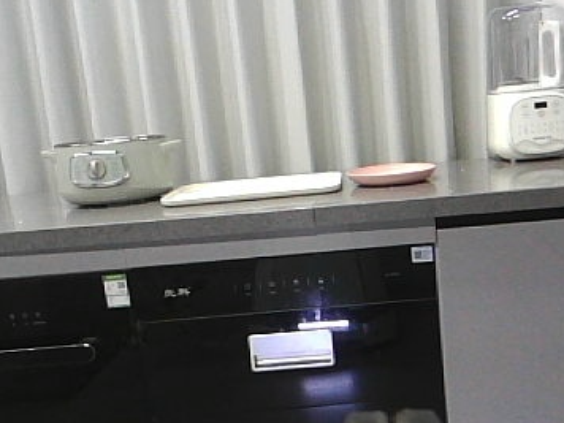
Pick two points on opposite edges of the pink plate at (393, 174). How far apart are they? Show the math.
Actual span ≈ 18.9 cm
Opposite edges: (347, 174), (433, 174)
Span in the image = 433 - 347 = 86 px
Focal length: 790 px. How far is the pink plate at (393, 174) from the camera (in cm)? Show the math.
Distance from the camera = focal length * actual span / span in the image = 790 * 18.9 / 86 = 173.6 cm
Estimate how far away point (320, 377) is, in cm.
155.7
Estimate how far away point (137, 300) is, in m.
1.51
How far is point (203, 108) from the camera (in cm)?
204.5
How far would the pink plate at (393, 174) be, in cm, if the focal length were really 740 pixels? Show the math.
Distance from the camera = focal length * actual span / span in the image = 740 * 18.9 / 86 = 162.6 cm
